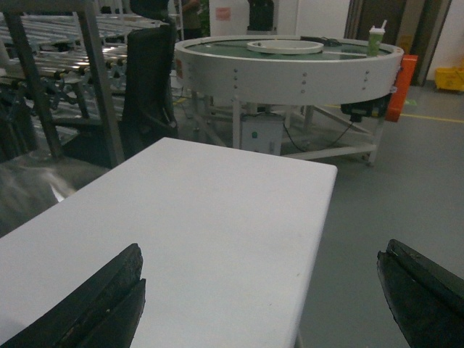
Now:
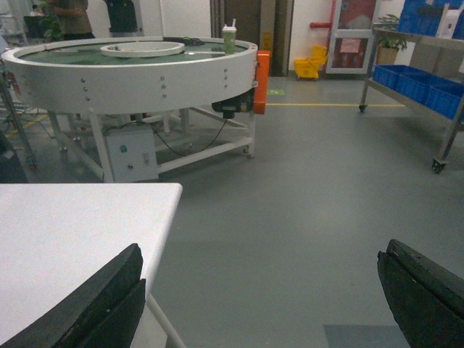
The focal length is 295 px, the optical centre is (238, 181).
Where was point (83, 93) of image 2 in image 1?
[232, 81]
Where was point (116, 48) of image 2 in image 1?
[259, 44]
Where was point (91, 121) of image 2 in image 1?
[234, 107]
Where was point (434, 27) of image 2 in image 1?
out of view
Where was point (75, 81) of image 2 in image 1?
[229, 71]
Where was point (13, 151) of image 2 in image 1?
[175, 123]
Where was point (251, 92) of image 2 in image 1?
[387, 98]
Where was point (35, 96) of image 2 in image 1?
[194, 80]
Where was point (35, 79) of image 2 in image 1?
[197, 66]
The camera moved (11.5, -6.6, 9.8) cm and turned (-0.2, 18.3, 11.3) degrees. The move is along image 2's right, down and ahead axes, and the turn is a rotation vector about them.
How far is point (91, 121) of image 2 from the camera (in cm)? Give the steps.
In image 1: (234, 107)
Lens distortion: small
Without the rotation = (234, 107) rotated by (0.2, -18.3, -11.3) degrees = (121, 113)
Parallax in x = 121 - 91 = 30 px
Pixels from centre = 121 - 238 = -117 px
Depth = (focal length * move right - pixels from centre * move ahead) / parallax = (295 * 11.5 - (-117) * 9.8) / 30 = (3392.5 - (-1146.6)) / 30 = 4539.1 / 30 = 151.3 cm
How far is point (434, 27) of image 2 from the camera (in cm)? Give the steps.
In image 1: out of view, so can't triangulate
Estimated depth ≈ 242.6 cm
